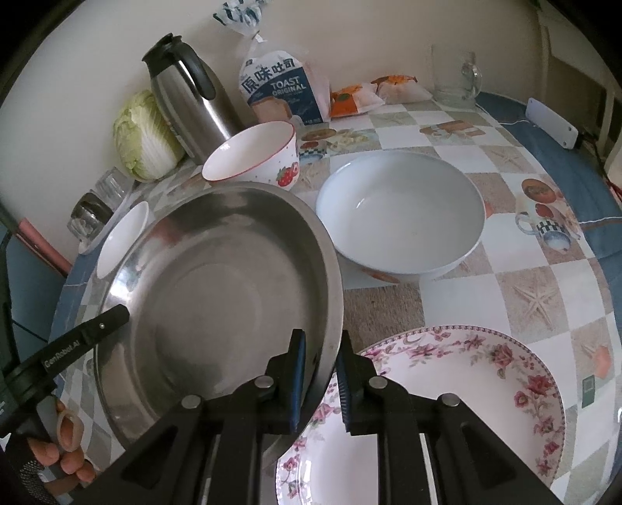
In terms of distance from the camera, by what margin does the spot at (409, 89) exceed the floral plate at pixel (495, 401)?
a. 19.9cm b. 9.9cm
a
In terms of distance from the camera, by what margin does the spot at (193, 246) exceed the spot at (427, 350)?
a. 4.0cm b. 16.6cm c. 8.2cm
c
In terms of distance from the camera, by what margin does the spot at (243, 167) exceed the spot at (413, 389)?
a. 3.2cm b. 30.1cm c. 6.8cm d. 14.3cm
d
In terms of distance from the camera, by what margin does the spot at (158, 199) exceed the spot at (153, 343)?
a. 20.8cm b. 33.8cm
a
